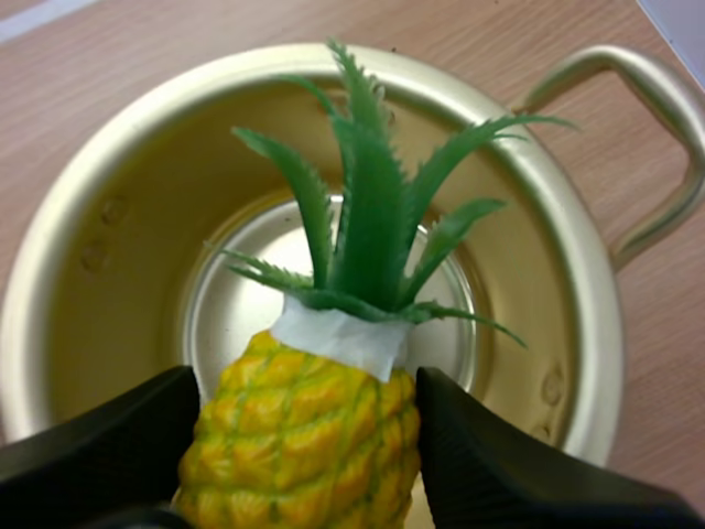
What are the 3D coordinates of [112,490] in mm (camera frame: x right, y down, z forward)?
(-46, 42, 80)

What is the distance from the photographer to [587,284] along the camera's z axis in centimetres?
10.8

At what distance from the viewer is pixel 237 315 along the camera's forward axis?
18.0 centimetres

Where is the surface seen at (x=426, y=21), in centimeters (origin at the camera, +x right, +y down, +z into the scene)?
(3.6, -12.4, 21.1)

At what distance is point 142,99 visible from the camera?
0.130 meters

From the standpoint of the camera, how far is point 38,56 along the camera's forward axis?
217 millimetres

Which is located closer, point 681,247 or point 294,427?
point 294,427

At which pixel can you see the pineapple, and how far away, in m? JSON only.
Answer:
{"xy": [299, 442], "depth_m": 0.080}

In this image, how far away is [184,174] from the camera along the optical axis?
148 millimetres

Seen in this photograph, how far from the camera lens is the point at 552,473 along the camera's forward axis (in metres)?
0.063

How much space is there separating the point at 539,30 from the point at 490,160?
0.132m

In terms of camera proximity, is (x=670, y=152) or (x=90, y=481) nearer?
(x=90, y=481)

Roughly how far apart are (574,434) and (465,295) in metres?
0.076

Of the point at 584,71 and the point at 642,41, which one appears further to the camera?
the point at 642,41

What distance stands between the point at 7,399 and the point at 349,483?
9.3cm

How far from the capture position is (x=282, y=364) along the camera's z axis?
0.301 feet

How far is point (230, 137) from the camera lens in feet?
0.473
